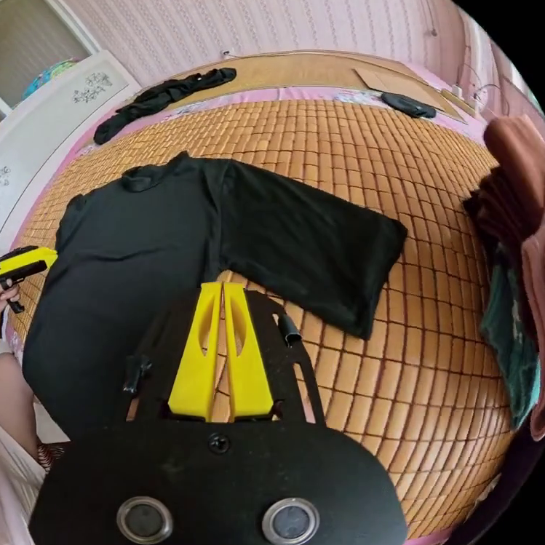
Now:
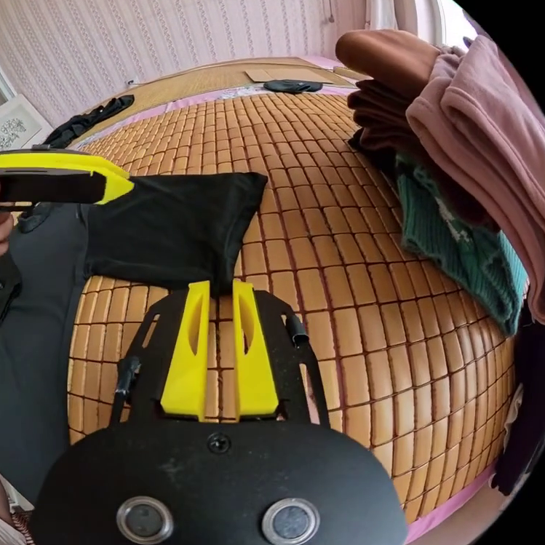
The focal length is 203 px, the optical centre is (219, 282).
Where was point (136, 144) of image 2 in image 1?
[253, 130]
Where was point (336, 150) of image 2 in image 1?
[452, 207]
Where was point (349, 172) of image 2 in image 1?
[459, 238]
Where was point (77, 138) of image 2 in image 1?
[175, 103]
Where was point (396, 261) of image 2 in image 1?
[471, 340]
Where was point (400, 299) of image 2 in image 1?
[462, 372]
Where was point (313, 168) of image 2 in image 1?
[433, 223]
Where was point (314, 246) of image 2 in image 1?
[422, 307]
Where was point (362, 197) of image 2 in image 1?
[464, 268]
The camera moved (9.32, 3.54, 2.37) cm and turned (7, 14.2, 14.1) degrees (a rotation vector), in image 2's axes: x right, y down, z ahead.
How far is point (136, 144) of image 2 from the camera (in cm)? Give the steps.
Match in image 1: (253, 130)
Lens distortion: too large to triangulate
Depth ≈ 38.7 cm
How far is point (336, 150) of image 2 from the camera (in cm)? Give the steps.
Match in image 1: (452, 207)
Lens distortion: too large to triangulate
Depth ≈ 24.9 cm
